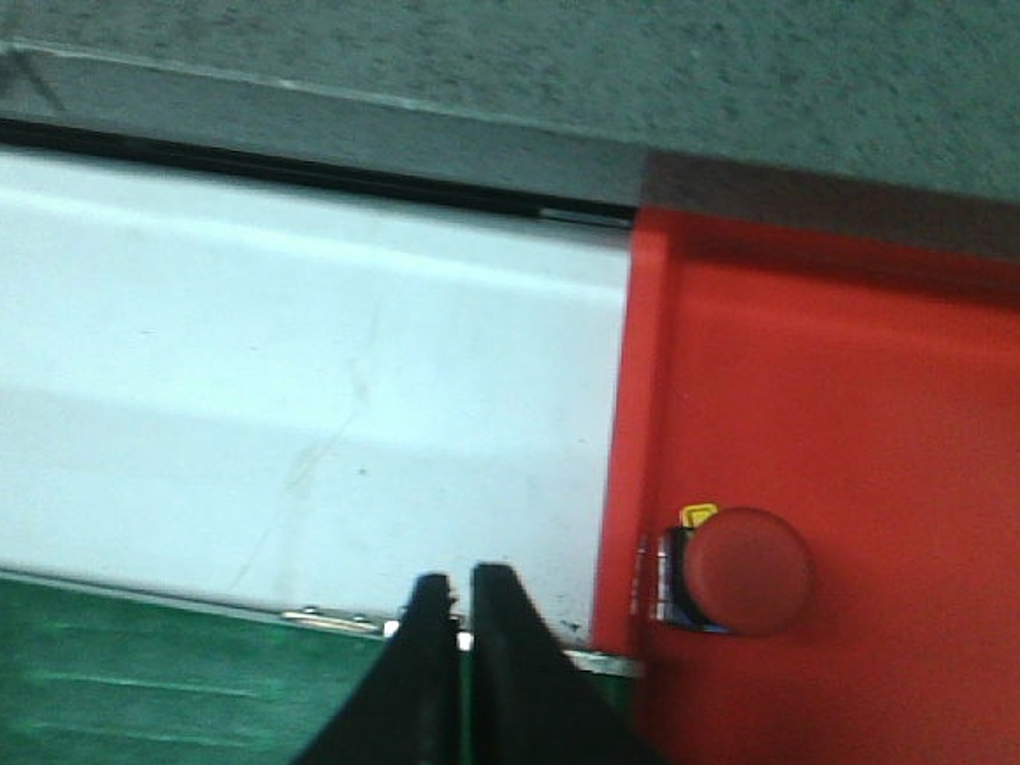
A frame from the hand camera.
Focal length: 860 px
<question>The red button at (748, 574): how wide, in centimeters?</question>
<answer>4 cm</answer>
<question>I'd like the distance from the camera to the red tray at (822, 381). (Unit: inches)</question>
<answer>14 in</answer>
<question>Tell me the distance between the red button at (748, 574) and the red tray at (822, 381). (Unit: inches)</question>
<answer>5 in</answer>
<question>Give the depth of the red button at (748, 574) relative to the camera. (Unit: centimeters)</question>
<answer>26 cm</answer>
